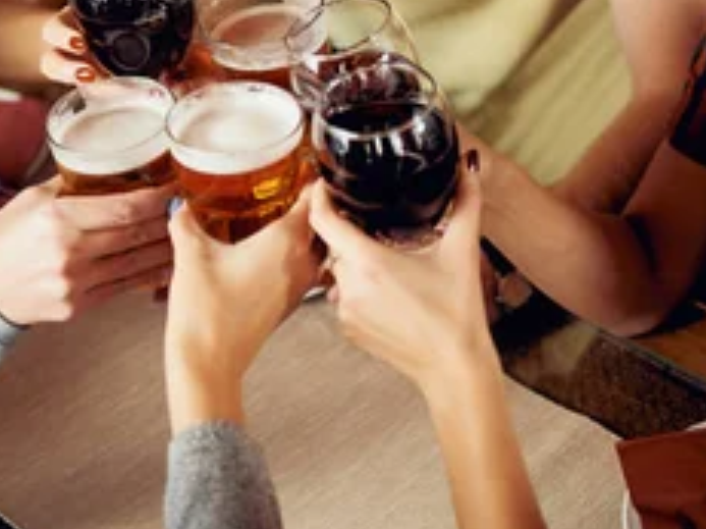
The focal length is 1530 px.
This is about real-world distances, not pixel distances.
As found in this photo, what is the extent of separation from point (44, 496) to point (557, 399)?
48cm

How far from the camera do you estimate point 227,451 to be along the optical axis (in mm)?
1160

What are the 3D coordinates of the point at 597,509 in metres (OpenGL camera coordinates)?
(0.21, -0.21, -1.33)

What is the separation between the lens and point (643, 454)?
4.36ft

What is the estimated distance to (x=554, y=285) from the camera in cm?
157

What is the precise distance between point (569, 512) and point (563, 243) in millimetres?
338

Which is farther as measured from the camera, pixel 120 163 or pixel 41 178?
pixel 41 178

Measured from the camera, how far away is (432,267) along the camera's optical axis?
4.00ft

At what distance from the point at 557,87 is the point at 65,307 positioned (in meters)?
1.10

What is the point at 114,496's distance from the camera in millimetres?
1395

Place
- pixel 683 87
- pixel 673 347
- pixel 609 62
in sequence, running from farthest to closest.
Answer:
pixel 609 62 → pixel 683 87 → pixel 673 347

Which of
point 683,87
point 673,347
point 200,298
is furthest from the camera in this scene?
point 683,87

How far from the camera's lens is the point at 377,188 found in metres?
1.23

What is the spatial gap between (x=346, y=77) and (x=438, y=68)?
952mm

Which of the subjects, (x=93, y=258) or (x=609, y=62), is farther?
(x=609, y=62)

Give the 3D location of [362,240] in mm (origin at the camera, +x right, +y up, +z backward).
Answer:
(7, 20, -1226)

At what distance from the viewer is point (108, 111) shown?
4.73 feet

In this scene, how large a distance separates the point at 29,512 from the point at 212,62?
1.65ft

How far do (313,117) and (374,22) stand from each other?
0.16 m

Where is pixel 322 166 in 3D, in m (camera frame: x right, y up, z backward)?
(-0.03, 0.08, -1.27)

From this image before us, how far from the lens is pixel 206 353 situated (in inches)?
48.3

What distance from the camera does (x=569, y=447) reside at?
1390 millimetres

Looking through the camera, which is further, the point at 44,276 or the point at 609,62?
the point at 609,62
